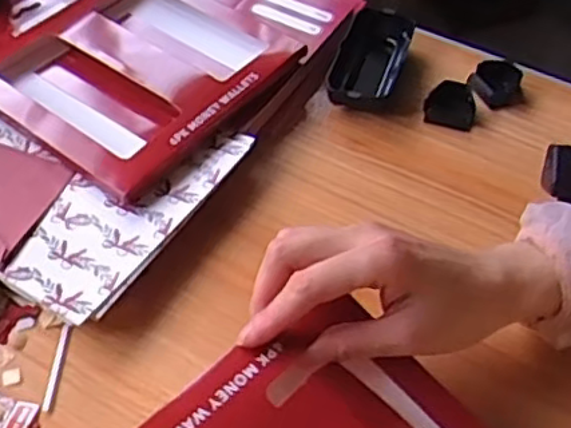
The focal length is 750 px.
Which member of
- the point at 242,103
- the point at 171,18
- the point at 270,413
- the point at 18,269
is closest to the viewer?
the point at 270,413

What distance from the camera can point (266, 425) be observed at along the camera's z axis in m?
0.363

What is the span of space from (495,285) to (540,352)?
0.286 ft

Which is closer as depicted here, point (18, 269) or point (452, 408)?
point (452, 408)

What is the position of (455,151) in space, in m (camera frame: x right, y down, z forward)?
(0.129, -0.047, 0.567)

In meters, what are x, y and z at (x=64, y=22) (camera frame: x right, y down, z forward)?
(-0.179, -0.156, 0.619)

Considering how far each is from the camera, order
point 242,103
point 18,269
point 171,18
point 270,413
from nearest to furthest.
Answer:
point 270,413 < point 18,269 < point 242,103 < point 171,18

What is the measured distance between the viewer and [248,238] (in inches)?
20.46

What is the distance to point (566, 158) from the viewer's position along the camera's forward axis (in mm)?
448

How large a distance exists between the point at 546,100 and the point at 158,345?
0.360 meters

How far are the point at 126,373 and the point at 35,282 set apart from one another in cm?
8.0

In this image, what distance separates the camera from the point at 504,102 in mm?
596

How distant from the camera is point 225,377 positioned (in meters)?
0.376

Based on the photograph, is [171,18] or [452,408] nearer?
[452,408]

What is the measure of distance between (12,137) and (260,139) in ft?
0.585

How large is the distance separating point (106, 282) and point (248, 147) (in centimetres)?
14.3

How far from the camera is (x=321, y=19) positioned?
2.091ft

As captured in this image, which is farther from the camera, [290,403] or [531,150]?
[531,150]

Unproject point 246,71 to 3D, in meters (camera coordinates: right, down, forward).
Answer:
(-0.029, -0.107, 0.569)

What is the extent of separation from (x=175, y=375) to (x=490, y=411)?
0.611 ft

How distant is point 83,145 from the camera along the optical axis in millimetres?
518

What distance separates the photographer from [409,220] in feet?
1.728

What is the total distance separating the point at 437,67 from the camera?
633mm
